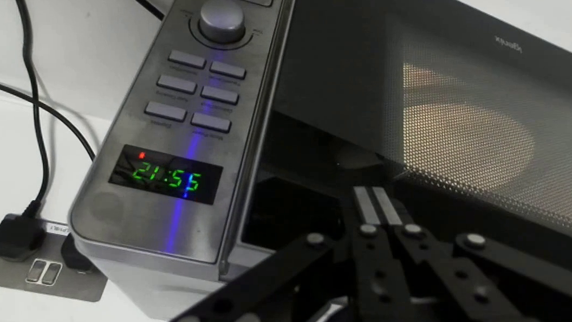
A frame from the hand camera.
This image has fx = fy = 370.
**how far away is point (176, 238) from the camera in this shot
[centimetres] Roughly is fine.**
19 centimetres.

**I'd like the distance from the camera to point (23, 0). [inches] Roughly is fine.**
15 inches.

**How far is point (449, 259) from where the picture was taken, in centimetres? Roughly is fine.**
10 centimetres.

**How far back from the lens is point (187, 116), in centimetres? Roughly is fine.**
22 centimetres.

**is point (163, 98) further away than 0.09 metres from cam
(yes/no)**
Yes.

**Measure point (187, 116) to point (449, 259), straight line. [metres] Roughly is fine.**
0.17 metres.

